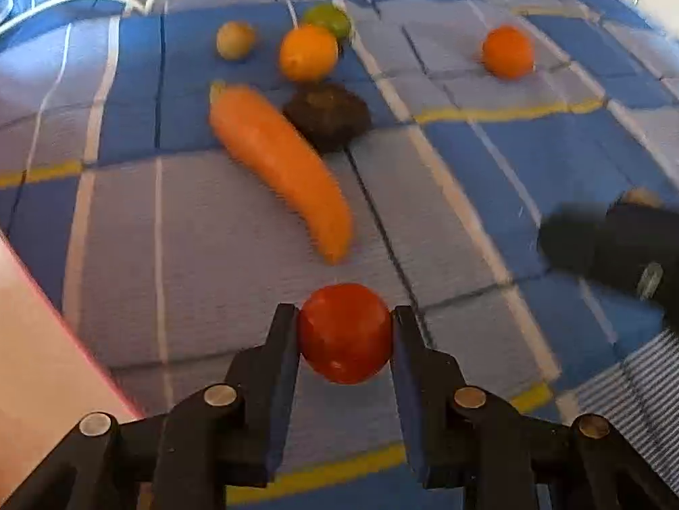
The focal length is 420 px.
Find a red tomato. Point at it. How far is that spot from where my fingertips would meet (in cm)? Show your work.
Where the fingertips would meet: at (340, 315), depth ~ 13.1 cm
Red tomato: at (344, 333), depth ~ 10.7 cm
Forward = object depth - fingertip depth = 10.7 - 13.1 = -2.4 cm
Right of the fingertips ~ 0.1 cm
Down from the fingertips ~ -0.1 cm
Straight-line distance = sqrt(forward**2 + right**2 + down**2) = sqrt((-2.4)**2 + 0.1**2 + (-0.1)**2) = 2.4 cm
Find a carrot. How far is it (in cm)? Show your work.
Pixel: (253, 131)
Edge pixels: (267, 185), (310, 146)
Size in pixels = sqrt((310 - 267)**2 + (185 - 146)**2) = 58 px
Actual size ~ 2.5 cm
Depth = focal length * actual size / size in pixels = 420 * 2.5 / 58 = 18.1 cm
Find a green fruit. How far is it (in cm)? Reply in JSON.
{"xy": [325, 15], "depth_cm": 25.3}
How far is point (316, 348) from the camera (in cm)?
10.8
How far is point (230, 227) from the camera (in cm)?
16.9
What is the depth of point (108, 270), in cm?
14.8
